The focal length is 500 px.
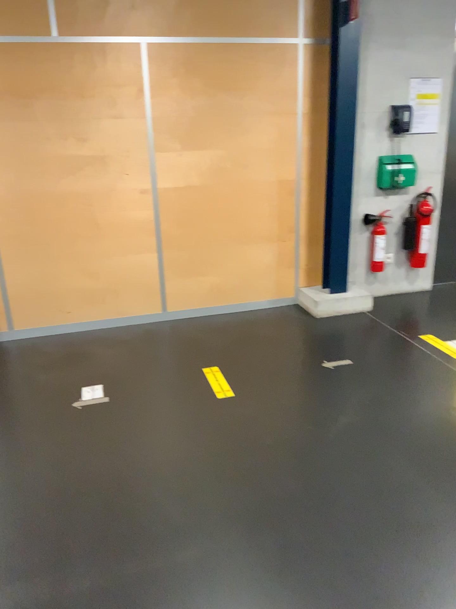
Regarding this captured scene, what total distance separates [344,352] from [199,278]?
132cm

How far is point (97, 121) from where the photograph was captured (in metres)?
3.54

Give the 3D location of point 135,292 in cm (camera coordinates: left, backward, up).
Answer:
(72, -398, 4)

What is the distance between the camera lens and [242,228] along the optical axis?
4.05 metres

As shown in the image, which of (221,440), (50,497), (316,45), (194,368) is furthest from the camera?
(316,45)

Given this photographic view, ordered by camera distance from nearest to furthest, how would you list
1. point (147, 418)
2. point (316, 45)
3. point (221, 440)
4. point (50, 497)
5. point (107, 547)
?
point (107, 547) < point (50, 497) < point (221, 440) < point (147, 418) < point (316, 45)

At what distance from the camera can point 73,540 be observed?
1.92m

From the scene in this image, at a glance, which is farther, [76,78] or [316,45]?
[316,45]

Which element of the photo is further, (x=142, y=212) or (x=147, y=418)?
(x=142, y=212)

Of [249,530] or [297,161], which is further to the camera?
[297,161]

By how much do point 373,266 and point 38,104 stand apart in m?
2.85

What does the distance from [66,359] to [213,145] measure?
189 centimetres

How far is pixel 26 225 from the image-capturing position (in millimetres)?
3627

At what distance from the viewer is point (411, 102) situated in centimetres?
402

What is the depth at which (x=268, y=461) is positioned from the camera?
2.34 m

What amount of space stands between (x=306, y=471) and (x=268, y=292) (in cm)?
218

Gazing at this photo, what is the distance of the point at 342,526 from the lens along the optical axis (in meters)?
1.95

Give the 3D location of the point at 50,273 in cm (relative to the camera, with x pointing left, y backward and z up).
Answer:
(132, -377, 18)

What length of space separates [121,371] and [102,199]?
4.24 ft

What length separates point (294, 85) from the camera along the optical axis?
380 cm

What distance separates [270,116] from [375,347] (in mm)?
1884

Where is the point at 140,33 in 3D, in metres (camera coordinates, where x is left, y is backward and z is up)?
(0.59, -3.44, 1.80)

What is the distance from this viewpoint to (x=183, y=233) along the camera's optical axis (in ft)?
12.9
